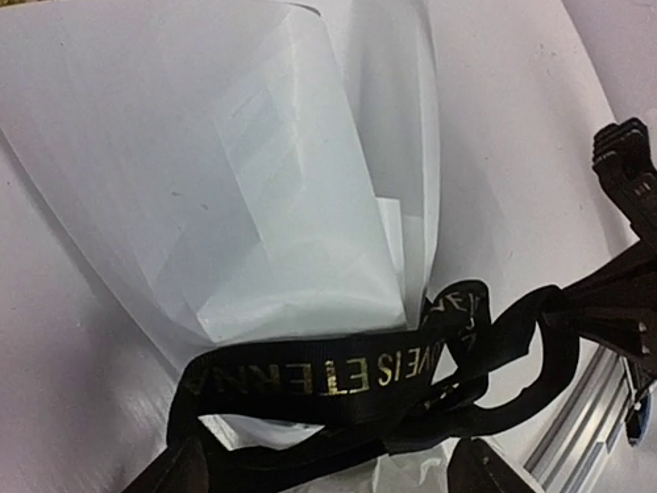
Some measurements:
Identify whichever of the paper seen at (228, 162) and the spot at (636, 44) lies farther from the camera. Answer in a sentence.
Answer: The spot at (636, 44), it's more distant.
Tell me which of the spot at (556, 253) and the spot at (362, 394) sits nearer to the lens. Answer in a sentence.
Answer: The nearer one is the spot at (362, 394).
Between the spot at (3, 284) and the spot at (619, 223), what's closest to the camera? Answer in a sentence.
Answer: The spot at (3, 284) is nearer.
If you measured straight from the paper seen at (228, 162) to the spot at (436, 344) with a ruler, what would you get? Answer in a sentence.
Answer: My estimate is 9.6 cm.
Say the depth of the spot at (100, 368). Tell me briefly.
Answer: Estimated at 15.8 cm.
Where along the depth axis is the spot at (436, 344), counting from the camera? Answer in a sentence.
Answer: The depth is 15.5 cm.
